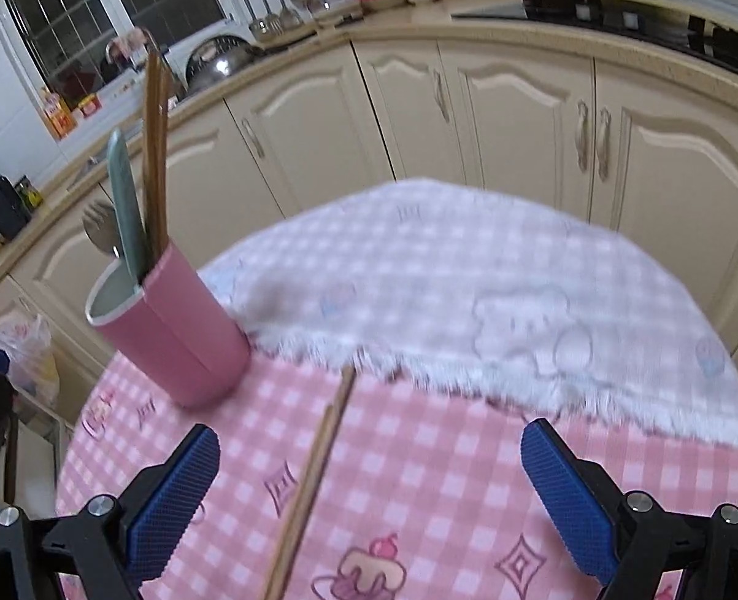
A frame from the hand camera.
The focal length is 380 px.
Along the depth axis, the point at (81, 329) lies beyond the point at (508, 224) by 70.3 cm.
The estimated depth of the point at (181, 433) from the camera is 25.2 cm.
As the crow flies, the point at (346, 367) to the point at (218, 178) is 98.2 cm.
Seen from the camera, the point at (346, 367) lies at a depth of 24.8 cm.
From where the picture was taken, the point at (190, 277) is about 23.2 cm away.
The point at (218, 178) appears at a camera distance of 102.9 cm.
